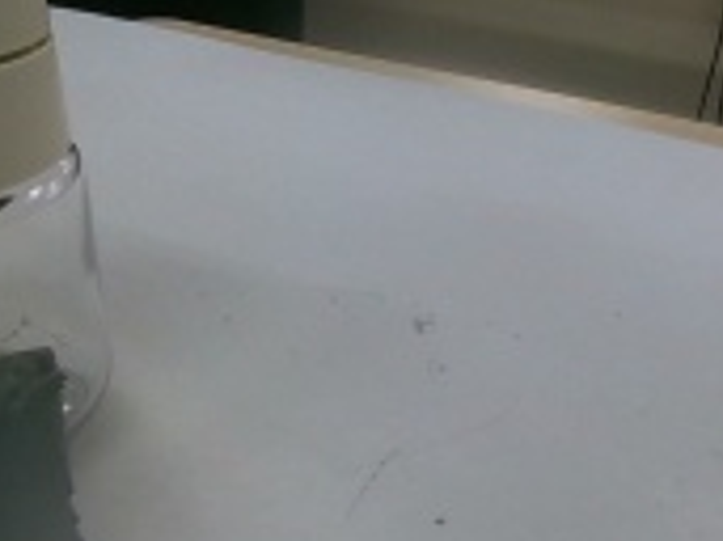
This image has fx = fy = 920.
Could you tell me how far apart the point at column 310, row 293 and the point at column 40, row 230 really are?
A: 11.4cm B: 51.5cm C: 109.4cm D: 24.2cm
A: 11.4cm

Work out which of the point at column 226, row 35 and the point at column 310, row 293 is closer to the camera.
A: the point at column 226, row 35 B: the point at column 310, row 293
B: the point at column 310, row 293

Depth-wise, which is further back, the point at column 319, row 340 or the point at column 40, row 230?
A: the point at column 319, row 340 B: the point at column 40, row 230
A: the point at column 319, row 340

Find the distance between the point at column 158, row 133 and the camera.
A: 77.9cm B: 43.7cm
B: 43.7cm

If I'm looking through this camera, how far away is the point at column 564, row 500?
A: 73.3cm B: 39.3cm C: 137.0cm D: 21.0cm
D: 21.0cm

